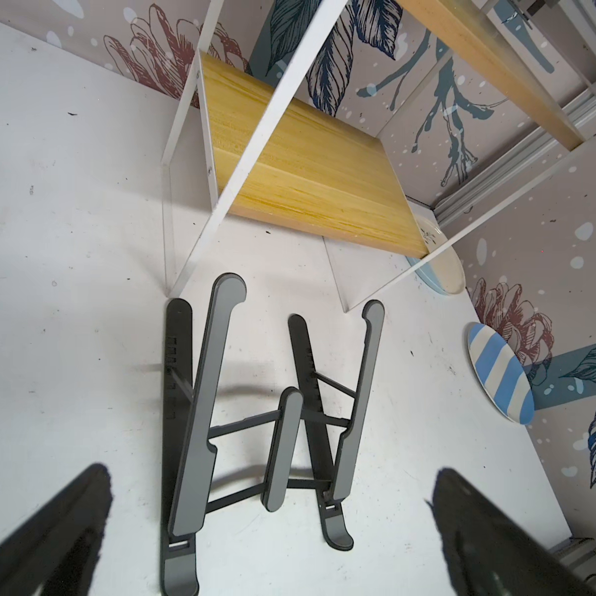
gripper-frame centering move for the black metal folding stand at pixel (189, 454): left by 68 mm, down by 141 mm
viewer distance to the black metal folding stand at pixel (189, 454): 266 mm
